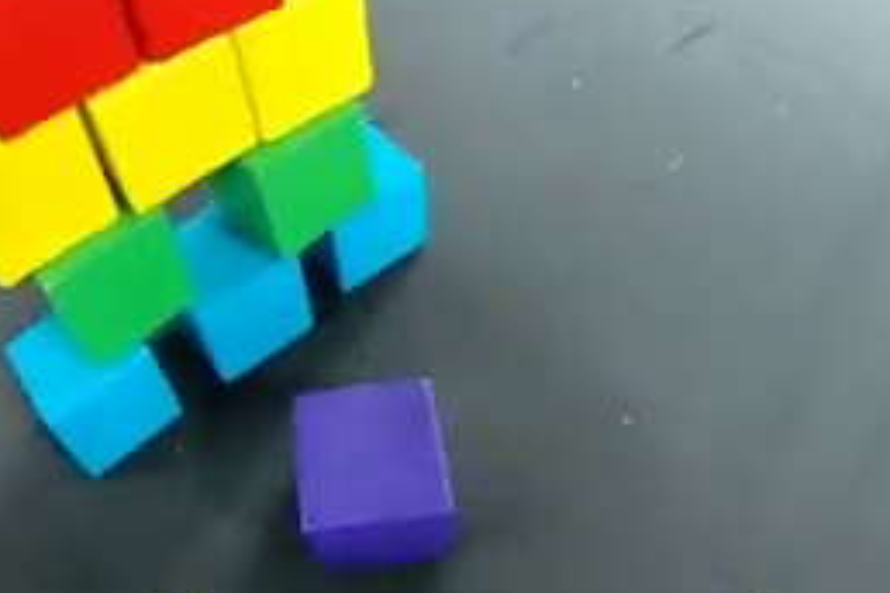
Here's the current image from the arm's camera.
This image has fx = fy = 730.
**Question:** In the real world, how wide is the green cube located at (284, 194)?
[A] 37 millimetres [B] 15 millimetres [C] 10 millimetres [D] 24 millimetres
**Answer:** A

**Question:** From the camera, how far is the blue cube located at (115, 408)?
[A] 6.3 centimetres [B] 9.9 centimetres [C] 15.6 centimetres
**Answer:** C

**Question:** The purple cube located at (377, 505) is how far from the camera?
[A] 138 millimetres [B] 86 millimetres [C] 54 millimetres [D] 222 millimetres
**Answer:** A

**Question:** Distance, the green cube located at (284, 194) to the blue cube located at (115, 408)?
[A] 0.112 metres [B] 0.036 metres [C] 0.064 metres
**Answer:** C

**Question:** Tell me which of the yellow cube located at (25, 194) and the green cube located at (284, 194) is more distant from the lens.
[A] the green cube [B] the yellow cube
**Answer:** A

